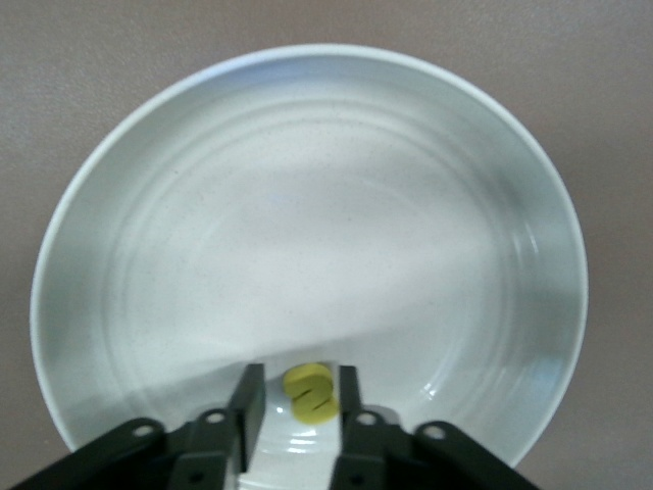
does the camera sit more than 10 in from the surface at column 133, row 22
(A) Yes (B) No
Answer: B
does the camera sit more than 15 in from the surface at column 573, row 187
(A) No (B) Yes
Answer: A
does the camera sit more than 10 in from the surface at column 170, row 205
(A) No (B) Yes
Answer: A
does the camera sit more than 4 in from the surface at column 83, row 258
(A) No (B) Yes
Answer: B
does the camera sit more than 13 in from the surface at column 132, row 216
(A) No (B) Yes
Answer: A
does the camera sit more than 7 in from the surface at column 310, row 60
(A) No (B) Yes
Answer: A
